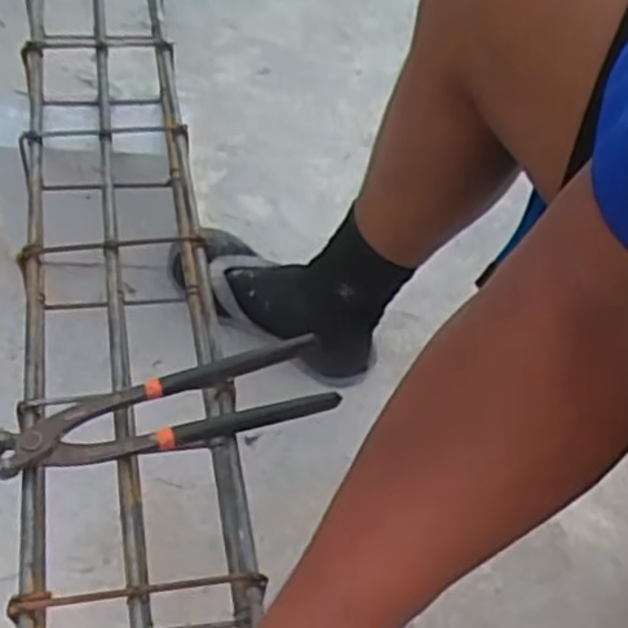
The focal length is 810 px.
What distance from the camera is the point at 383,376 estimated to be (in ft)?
2.893

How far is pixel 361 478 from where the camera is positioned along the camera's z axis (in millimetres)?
345

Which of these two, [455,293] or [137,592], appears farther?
[455,293]

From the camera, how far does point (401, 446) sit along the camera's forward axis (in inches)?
12.68

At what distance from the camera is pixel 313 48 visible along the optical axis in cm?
131.9

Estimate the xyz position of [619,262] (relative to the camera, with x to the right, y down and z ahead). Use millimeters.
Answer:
(106, -18, 290)

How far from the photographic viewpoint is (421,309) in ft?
3.175

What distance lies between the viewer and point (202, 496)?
2.589 feet

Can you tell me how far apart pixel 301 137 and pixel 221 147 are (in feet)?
0.405

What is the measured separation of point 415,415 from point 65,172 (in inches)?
23.59

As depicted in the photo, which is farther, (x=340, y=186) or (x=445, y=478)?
(x=340, y=186)

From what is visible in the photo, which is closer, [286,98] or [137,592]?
[137,592]

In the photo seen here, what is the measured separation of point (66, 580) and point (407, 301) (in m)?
0.494

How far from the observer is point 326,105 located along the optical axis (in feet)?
4.024

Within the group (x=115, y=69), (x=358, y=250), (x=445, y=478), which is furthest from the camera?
(x=115, y=69)

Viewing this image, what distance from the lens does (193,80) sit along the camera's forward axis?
119.4 centimetres

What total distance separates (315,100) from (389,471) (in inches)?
39.00

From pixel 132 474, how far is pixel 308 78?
35.25 inches

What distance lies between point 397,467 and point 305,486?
0.482m

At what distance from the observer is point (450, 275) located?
3.281 ft

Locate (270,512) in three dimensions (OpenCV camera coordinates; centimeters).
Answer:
(-4.1, 18.9, 76.6)

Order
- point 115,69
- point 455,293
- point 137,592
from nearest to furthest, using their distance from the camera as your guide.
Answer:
point 137,592
point 455,293
point 115,69

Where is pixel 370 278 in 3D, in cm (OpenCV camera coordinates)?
(5.2, -3.3, 76.3)
